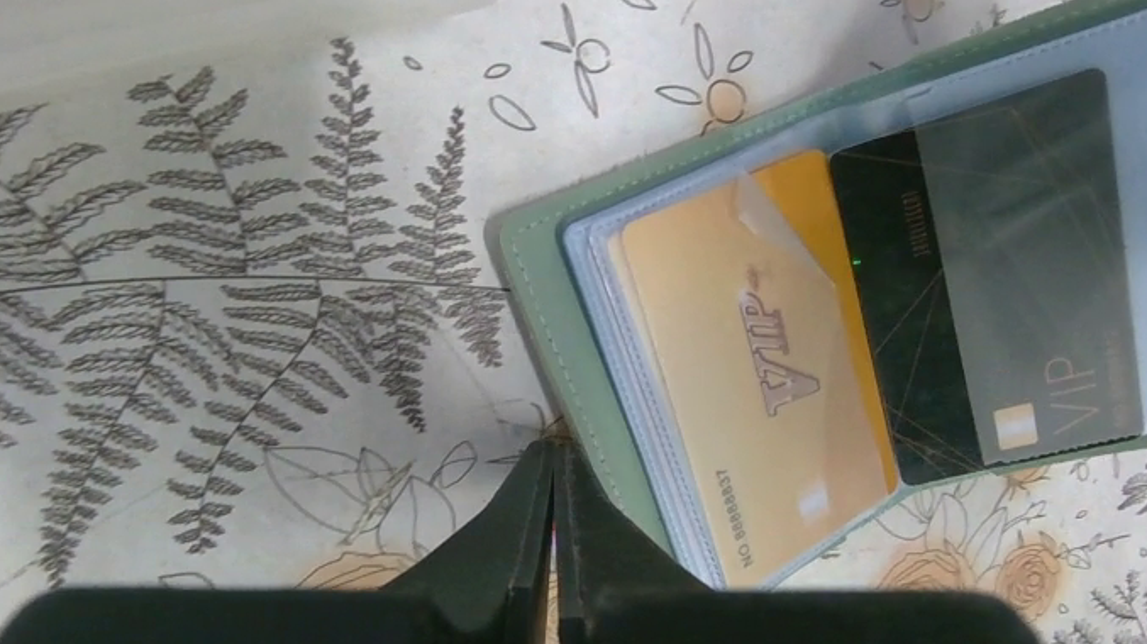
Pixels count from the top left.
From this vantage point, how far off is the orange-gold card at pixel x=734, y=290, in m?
0.152 m

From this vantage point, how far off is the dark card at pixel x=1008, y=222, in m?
0.151 m

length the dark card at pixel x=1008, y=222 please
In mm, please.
78 mm

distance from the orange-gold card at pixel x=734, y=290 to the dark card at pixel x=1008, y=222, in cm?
5.9 cm

